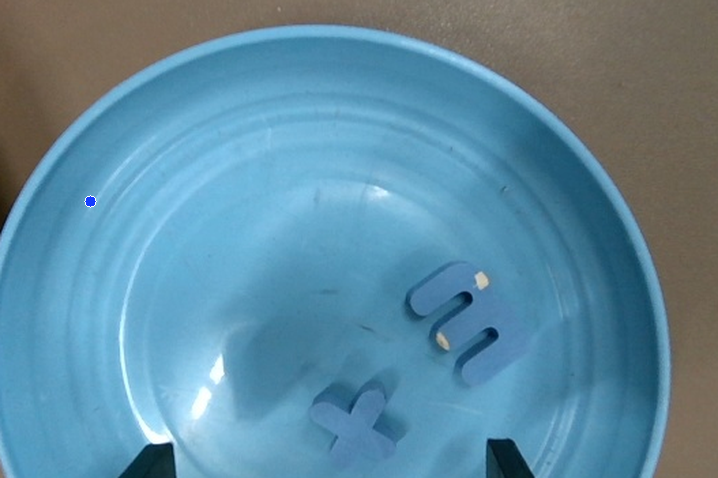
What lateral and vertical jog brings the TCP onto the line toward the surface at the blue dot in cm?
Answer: 7.2 centimeters to the left, 7.7 centimeters up.
